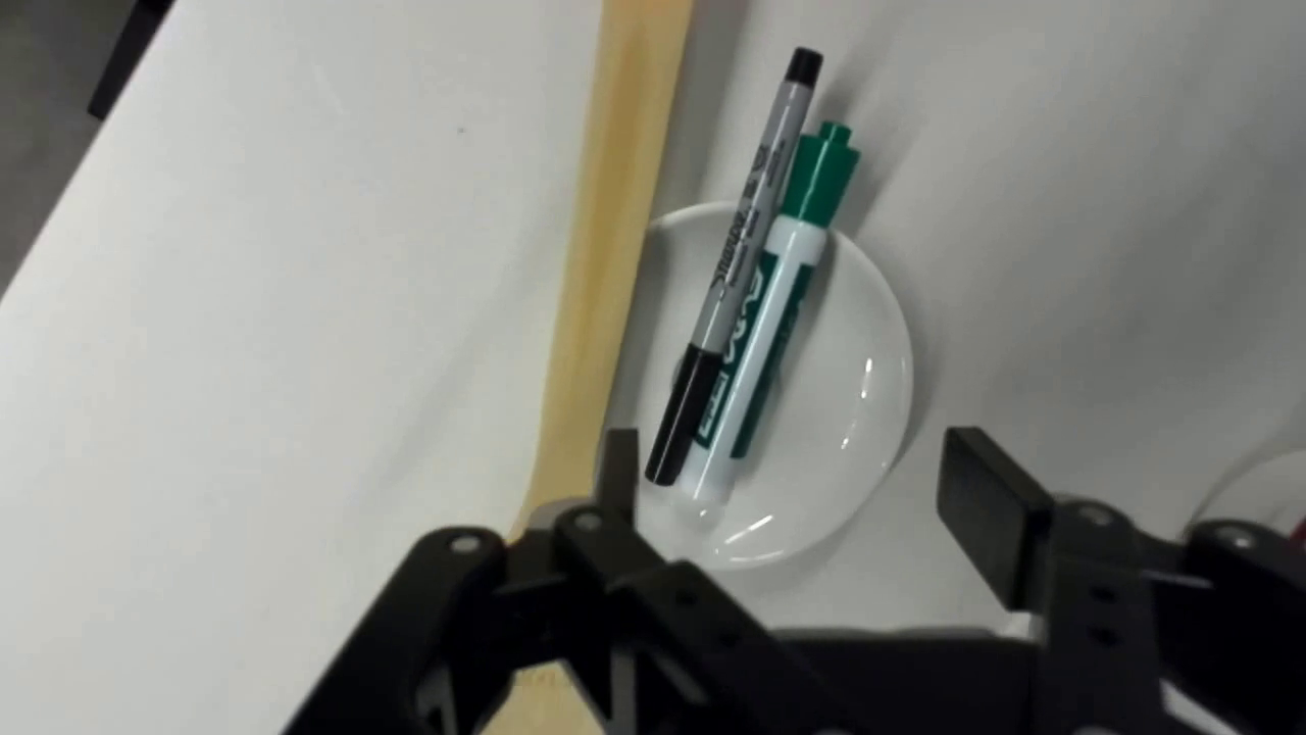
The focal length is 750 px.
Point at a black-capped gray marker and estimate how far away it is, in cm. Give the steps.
Location: (696, 386)
Edges: (665, 484), (810, 50)
Size in the image = √((810 - 665)² + (484 - 50)²) = 458 px
Real size ≈ 13.5 cm
Distance = focal length × real size / size in the image = 750 × 13.5 / 458 = 22.1 cm
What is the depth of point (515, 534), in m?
0.25
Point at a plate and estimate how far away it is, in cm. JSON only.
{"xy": [822, 452], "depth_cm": 25.8}
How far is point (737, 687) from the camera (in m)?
0.08
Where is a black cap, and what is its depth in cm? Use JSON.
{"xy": [804, 64], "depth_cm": 20.7}
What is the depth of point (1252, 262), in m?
0.28
